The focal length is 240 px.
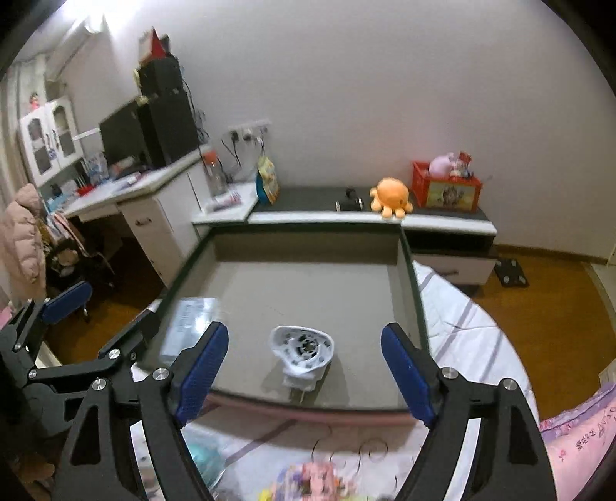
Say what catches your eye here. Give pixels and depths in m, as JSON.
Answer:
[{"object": "tray", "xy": [308, 270], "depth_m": 0.322}, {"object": "small white hair dryer", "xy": [302, 353], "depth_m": 0.194}, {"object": "flosser box", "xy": [191, 326], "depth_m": 0.234}, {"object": "desk", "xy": [127, 193], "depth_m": 0.813}, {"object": "orange plush", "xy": [391, 199], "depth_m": 0.919}]

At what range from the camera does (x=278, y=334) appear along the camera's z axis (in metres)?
0.200

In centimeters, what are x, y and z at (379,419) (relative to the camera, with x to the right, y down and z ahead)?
(5.7, 11.7, 14.5)

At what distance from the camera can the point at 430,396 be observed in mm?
62

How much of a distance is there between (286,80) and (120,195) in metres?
0.951

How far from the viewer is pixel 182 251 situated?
3.393ft

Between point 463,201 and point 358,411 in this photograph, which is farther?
point 463,201

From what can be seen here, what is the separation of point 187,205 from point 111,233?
1527mm

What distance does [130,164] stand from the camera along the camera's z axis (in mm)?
1229

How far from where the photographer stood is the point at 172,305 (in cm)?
25.3

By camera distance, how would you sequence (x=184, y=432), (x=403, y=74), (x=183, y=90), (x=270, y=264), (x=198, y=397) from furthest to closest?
(x=183, y=90)
(x=403, y=74)
(x=270, y=264)
(x=184, y=432)
(x=198, y=397)

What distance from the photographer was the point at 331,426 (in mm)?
173

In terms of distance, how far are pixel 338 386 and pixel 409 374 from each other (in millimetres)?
142

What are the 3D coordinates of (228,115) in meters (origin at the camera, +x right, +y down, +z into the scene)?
(-0.395, -0.789, 1.040)

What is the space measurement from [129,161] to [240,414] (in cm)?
176.5

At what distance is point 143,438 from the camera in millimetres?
159

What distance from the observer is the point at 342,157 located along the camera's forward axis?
112.0 centimetres

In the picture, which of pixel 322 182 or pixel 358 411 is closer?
pixel 358 411
